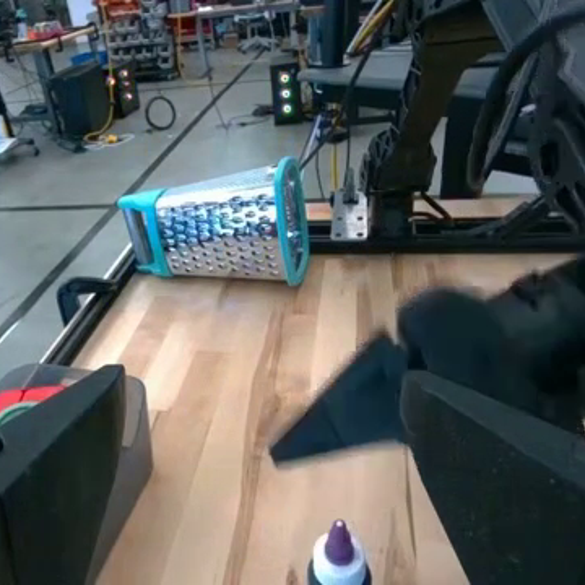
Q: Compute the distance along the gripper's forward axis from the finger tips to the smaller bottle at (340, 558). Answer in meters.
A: 0.112 m forward.
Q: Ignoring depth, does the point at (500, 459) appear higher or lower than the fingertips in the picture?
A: The point at (500, 459) is lower in the picture.
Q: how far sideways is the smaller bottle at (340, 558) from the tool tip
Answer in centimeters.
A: Something like 5.3 cm right.
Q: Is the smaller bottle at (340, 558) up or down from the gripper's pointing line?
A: Move down.
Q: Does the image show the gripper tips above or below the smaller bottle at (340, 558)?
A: The gripper tips appear above the smaller bottle at (340, 558) in the image.
